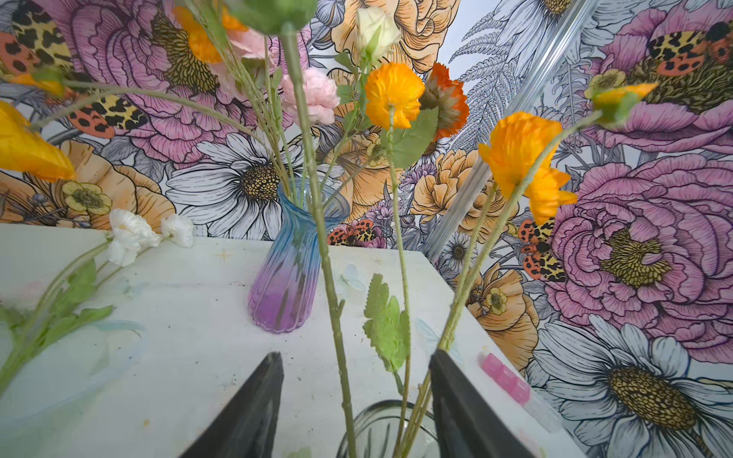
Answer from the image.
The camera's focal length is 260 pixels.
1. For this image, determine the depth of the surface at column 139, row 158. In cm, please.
43.2 cm
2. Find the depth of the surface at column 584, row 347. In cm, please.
53.4 cm
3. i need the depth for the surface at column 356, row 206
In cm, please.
66.7 cm
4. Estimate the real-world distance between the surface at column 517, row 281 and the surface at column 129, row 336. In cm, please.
77.5 cm
